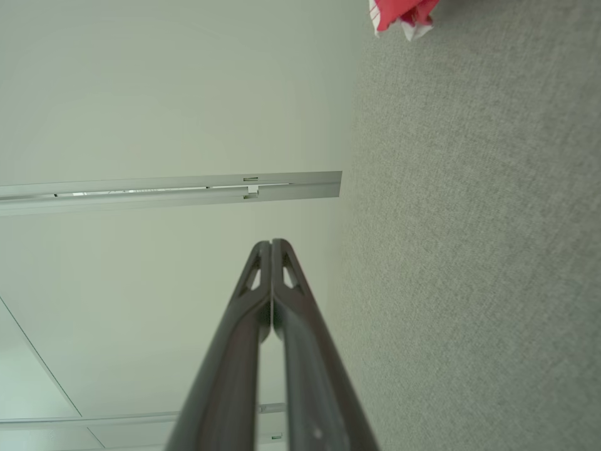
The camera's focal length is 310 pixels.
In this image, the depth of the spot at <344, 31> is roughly 0.60m.
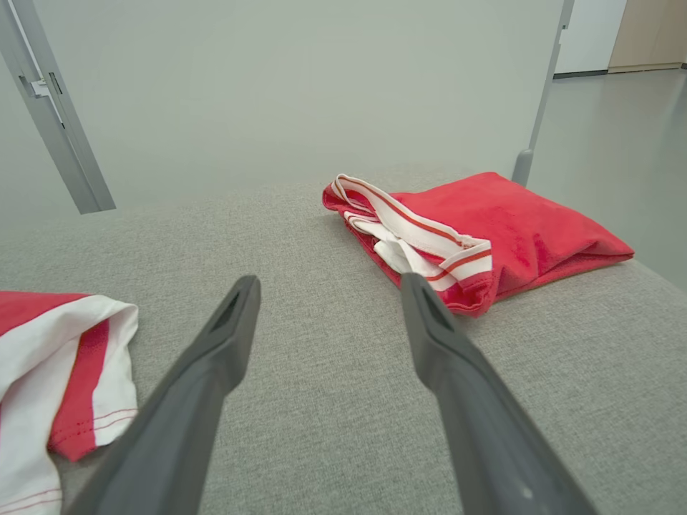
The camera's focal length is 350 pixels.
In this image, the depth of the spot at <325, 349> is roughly 0.22m.
